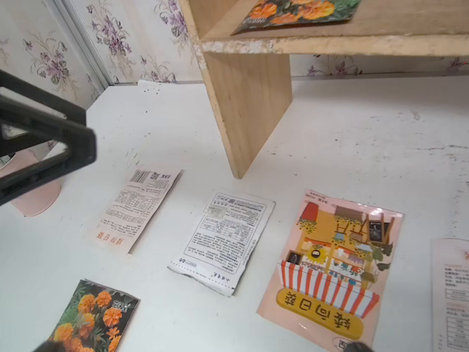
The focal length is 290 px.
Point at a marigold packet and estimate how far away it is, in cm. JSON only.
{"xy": [327, 284], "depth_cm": 32.6}
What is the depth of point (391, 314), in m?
0.291
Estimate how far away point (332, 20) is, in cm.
24.0
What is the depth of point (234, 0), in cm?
34.0
